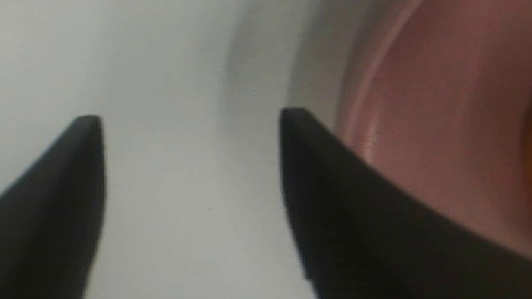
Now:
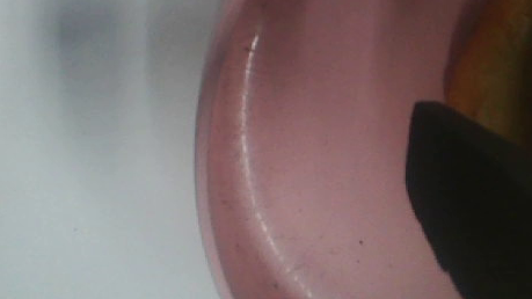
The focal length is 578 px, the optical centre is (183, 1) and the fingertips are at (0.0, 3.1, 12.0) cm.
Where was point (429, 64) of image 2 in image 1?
[508, 122]
